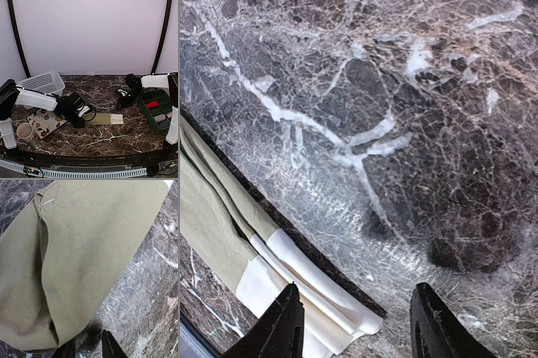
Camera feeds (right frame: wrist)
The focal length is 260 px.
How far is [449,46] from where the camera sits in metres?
0.081

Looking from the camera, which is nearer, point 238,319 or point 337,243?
point 337,243

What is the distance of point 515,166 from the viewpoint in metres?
0.082

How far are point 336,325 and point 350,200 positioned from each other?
74mm

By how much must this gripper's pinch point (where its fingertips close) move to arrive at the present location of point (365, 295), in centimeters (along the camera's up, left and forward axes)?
(-0.9, -0.5, 3.1)

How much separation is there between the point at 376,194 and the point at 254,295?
4.32 inches

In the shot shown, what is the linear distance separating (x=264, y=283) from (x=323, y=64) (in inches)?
4.99

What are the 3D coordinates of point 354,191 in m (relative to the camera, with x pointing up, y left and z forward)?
(-0.005, 0.002, 0.111)

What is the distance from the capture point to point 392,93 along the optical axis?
0.308ft

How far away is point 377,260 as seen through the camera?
0.116 metres

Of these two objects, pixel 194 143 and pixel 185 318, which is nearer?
pixel 194 143

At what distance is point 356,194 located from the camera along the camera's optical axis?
111mm

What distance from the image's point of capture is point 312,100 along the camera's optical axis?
108 mm

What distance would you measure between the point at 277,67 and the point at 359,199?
0.074m

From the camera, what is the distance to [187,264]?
0.207 metres

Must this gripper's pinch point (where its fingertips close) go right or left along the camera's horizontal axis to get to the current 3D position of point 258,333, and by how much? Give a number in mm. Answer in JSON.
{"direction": "left", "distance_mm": 27}

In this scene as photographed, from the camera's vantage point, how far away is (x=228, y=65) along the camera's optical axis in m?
0.122

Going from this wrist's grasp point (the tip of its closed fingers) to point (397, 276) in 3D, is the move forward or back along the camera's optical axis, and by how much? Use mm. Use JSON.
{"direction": "forward", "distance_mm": 20}

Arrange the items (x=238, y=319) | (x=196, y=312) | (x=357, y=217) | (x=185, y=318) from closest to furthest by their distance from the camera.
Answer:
1. (x=357, y=217)
2. (x=238, y=319)
3. (x=196, y=312)
4. (x=185, y=318)

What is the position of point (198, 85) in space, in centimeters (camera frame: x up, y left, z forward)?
(6.1, 10.4, 13.6)

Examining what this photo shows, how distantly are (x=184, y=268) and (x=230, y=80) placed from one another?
206mm

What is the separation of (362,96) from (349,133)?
1.6 cm

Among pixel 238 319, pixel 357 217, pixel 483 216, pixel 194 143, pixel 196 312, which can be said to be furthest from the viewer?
pixel 196 312

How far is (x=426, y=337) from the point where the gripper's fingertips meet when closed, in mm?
34

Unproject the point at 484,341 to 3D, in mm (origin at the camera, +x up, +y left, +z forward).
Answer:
(-85, -66, 104)

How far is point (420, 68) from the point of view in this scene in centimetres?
8.7

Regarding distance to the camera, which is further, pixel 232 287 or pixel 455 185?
pixel 232 287
